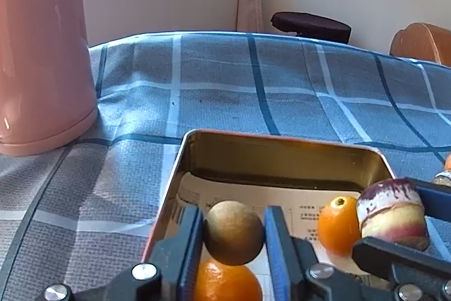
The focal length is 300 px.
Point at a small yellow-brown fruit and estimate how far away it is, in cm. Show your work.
Location: (234, 233)
Opposite edges: (230, 264), (238, 201)
Span in pixels = √((238 - 230)² + (264 - 201)²) = 64 px
Real span ≈ 2.6 cm
Depth = focal length × real span / span in pixels = 300 × 2.6 / 64 = 12.2 cm
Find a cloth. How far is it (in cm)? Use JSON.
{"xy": [70, 214], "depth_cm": 18.6}
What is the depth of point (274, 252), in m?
0.096
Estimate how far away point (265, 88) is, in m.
0.367
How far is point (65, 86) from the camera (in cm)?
25.0
